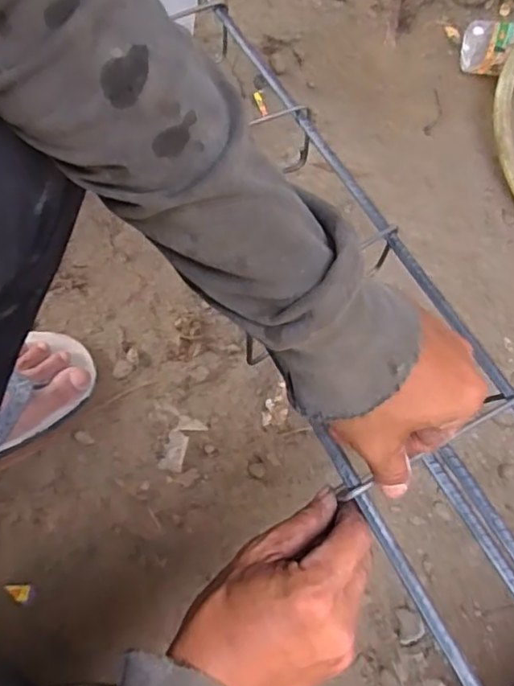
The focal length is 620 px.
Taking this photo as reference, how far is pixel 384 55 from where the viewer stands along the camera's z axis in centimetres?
83.7

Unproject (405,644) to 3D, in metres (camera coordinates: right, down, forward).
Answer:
(0.128, 0.257, 0.548)

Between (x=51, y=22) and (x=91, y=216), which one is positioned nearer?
(x=51, y=22)

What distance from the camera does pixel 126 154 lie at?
229 millimetres

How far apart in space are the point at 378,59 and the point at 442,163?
19.8 cm

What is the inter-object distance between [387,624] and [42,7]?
0.537m

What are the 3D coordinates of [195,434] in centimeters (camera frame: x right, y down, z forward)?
(-6.0, 8.9, 62.3)

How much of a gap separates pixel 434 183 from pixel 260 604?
0.570m

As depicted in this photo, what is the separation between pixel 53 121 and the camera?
0.220 meters

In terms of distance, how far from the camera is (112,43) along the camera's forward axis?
0.689ft

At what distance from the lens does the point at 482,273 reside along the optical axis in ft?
2.285

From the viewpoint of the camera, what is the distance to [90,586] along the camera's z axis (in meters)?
0.579

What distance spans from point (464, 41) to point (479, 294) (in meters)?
0.387

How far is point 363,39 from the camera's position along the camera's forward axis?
33.49 inches

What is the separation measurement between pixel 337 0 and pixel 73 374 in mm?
670

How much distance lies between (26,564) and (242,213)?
0.471 meters

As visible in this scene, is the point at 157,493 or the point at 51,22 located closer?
the point at 51,22

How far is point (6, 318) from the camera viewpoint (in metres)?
0.351

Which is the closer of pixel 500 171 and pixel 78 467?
pixel 78 467

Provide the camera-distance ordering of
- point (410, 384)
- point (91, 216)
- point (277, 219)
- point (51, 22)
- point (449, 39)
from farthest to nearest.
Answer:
1. point (449, 39)
2. point (91, 216)
3. point (410, 384)
4. point (277, 219)
5. point (51, 22)

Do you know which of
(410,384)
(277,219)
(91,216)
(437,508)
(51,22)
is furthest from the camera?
(91,216)

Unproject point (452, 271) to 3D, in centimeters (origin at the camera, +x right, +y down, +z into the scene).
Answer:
(22.5, -8.3, 70.1)

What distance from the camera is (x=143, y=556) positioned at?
58.4cm
